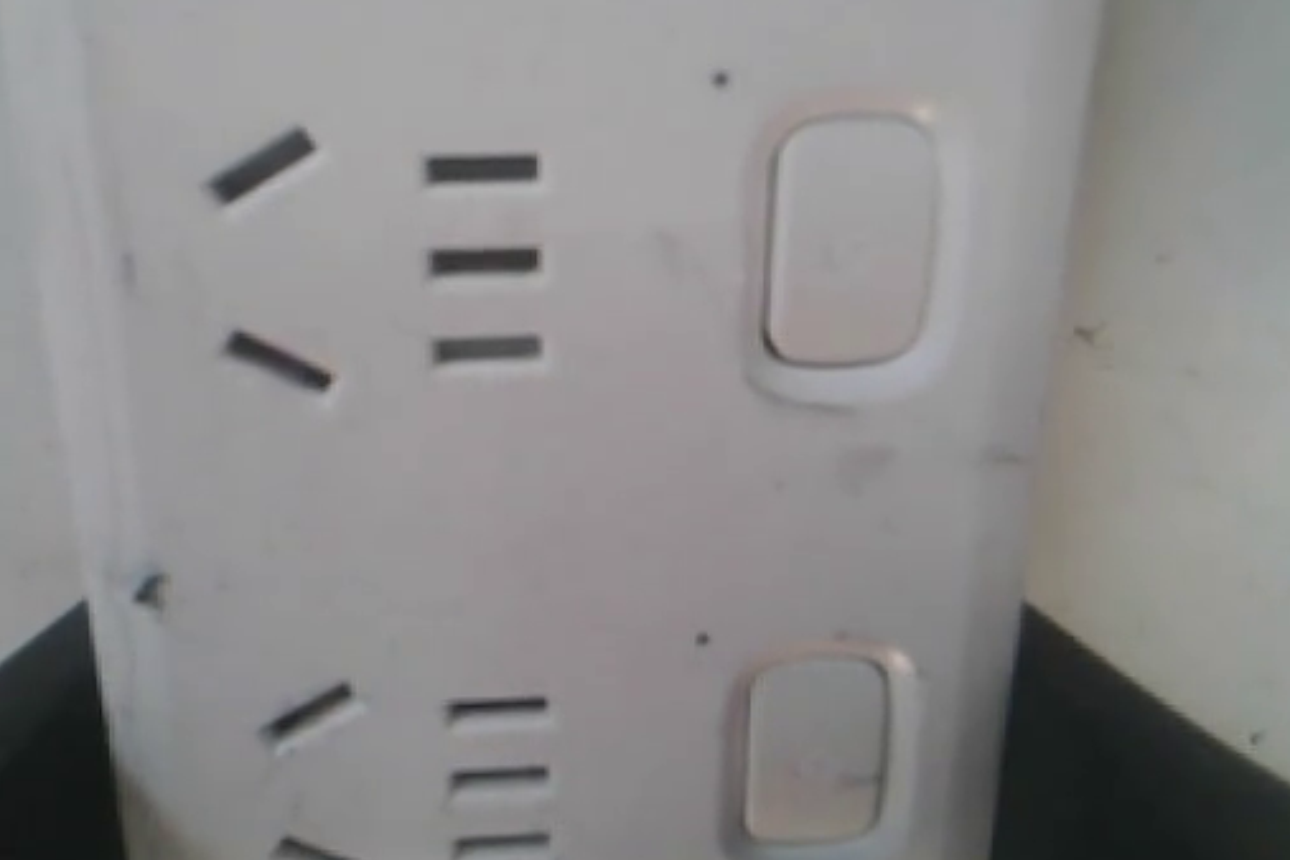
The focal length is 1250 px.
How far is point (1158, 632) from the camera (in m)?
0.13
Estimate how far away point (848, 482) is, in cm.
7.9
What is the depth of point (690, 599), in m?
0.08
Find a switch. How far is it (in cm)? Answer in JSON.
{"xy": [853, 176], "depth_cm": 7.3}
